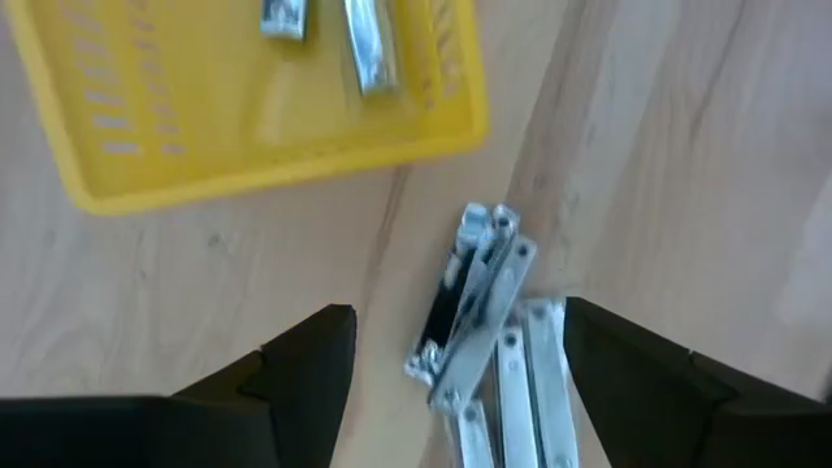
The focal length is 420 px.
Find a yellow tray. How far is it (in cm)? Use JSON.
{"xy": [248, 144], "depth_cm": 16.0}
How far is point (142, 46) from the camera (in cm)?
14.2
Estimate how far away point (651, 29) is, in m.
0.171
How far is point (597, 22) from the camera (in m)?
0.168
